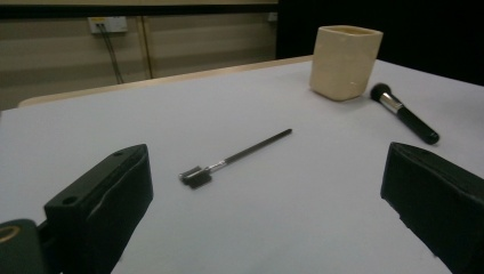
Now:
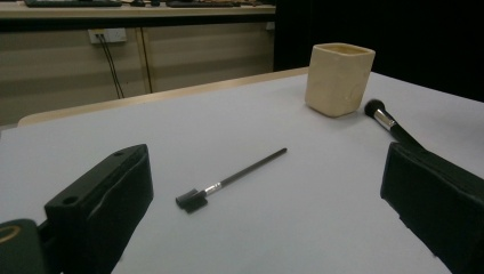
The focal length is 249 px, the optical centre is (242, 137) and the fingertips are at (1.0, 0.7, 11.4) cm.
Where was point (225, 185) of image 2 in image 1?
[229, 163]
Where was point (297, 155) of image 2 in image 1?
[302, 136]
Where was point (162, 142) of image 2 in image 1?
[162, 123]
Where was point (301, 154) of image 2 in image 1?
[307, 135]
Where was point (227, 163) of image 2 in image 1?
[231, 143]
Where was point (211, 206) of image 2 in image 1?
[216, 182]
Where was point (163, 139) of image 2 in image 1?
[163, 121]
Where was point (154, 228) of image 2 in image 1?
[158, 203]
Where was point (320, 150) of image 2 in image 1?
[325, 131]
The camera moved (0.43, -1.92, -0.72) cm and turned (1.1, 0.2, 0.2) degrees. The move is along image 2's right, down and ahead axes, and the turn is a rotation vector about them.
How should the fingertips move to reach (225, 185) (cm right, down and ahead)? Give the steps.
Same point in image 1: (229, 163)
Lens distortion: small
Corrected for the turn = (229, 163) rotated by (-1.1, -0.2, -0.2) degrees = (228, 168)
Disparity in y = 168 - 185 = -17 px
Pixels from centre = 168 - 137 = 31 px
Depth = (focal length * move down - pixels from centre * move ahead) / disparity = (249 * (-1.92) - 31 * (-0.72)) / (-17) = (-478.08 - (-22.32)) / (-17) = -455.76 / (-17) = 26.8 cm
Right of the camera = (x - centre x) * depth / focal length = (225 - 242) * 26.8 / 249 = -1.8 cm
Down from the camera = (y - centre y) * depth / focal length = (185 - 137) * 26.8 / 249 = 5.2 cm
Offset = (right, down, depth) - fingertips = (-1.8, 5.2, 26.8) - (1.0, 0.7, 11.4) = (-2.8, 4.5, 15.4) cm
Between the fingers? no
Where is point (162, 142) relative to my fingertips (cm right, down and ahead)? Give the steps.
Same point in image 1: (162, 123)
Lens distortion: small
Corrected for the turn = (162, 123) rotated by (-1.1, -0.2, -0.2) degrees = (161, 128)
Disparity in y = 128 - 142 = -14 px
Pixels from centre = 128 - 137 = -9 px
Depth = (focal length * move down - pixels from centre * move ahead) / disparity = (249 * (-1.92) - (-9) * (-0.72)) / (-14) = (-478.08 - 6.48) / (-14) = -484.56 / (-14) = 34.6 cm
Right of the camera = (x - centre x) * depth / focal length = (162 - 242) * 34.6 / 249 = -11.1 cm
Down from the camera = (y - centre y) * depth / focal length = (142 - 137) * 34.6 / 249 = 0.7 cm
Offset = (right, down, depth) - fingertips = (-11.1, 0.7, 34.6) - (1.0, 0.7, 11.4) = (-12.1, 0.0, 23.2) cm
Between the fingers? no
